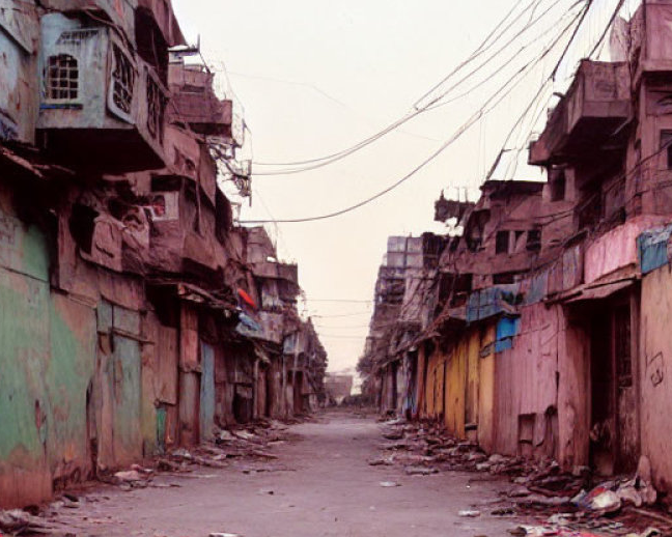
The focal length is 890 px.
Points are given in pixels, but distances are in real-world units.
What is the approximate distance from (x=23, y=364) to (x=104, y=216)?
409 cm

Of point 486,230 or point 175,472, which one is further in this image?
point 486,230

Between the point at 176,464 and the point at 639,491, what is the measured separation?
972 cm

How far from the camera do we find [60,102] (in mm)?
11055

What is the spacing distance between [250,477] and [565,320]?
6345 mm

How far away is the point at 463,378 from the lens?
2648cm

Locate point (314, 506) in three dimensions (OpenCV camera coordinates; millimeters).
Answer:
(-287, 3197, 11942)

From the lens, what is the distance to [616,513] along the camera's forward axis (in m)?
10.5

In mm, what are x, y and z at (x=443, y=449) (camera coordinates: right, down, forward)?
(2822, 4765, 23481)

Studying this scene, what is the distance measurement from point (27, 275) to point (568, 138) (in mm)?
15187

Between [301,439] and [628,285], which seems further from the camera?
[301,439]

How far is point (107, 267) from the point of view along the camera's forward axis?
14465mm

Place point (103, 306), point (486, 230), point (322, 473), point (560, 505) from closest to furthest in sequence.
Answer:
point (560, 505) < point (103, 306) < point (322, 473) < point (486, 230)

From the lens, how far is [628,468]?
488 inches

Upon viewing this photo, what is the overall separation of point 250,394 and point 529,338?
67.6 feet

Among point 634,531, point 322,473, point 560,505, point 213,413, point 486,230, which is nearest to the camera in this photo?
point 634,531

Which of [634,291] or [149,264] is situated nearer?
[634,291]

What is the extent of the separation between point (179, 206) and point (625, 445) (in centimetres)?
1578

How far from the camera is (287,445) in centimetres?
2676

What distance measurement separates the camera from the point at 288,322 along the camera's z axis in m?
55.4

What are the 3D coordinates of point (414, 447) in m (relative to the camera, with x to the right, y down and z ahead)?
(2.22, 5.07, 25.28)

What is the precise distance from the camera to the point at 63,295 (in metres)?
12.2

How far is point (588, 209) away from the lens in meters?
24.7
